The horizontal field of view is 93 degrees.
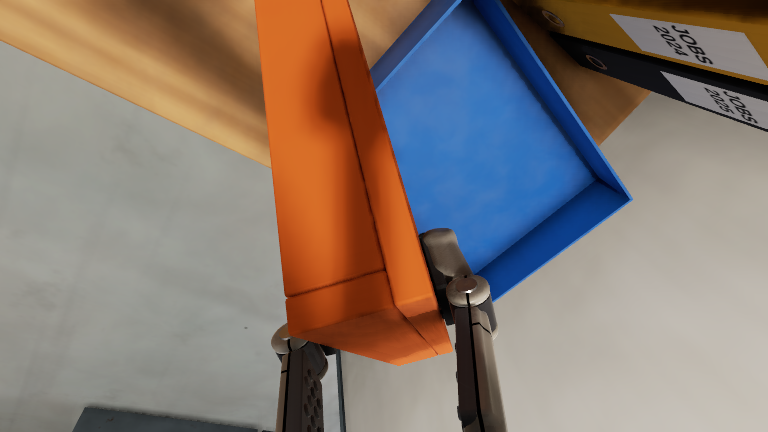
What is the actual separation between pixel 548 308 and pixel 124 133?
1.47 meters

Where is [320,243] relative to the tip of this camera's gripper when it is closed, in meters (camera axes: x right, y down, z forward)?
(-0.015, -0.017, -0.038)

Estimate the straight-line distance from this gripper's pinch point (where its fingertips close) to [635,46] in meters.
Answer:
0.29

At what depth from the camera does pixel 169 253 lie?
152.7cm

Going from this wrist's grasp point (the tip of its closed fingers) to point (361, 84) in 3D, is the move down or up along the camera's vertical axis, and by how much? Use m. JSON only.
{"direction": "up", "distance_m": 0.063}

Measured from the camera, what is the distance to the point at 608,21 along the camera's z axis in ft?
0.90

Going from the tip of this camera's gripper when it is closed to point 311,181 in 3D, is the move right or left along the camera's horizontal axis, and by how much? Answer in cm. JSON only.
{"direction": "left", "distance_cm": 1.9}

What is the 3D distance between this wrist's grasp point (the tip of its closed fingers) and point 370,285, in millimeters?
46

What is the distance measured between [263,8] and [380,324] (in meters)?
0.12

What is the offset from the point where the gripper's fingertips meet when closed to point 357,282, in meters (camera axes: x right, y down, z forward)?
(-0.006, -0.009, -0.044)

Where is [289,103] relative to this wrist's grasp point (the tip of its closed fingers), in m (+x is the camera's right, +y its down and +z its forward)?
(-0.028, -0.058, -0.016)

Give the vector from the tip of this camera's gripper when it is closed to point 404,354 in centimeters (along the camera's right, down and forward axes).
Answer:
(1.0, 3.9, 3.9)

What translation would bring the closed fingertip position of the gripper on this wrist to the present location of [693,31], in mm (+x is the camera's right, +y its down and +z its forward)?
(178, -130, 81)

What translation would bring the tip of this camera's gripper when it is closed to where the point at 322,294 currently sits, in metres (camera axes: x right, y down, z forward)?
(-0.014, -0.006, -0.044)

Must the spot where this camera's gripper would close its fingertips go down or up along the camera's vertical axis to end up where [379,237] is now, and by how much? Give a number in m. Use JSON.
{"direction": "up", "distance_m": 0.019}

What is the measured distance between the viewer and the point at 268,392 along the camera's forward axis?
2.17 m

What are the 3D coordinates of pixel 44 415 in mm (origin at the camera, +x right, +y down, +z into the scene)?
(-1837, 1080, 1966)

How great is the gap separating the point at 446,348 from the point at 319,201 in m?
0.13

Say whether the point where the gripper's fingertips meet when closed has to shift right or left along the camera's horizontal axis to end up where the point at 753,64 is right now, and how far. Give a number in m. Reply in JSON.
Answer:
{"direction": "right", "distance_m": 0.202}

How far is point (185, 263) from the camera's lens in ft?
5.14
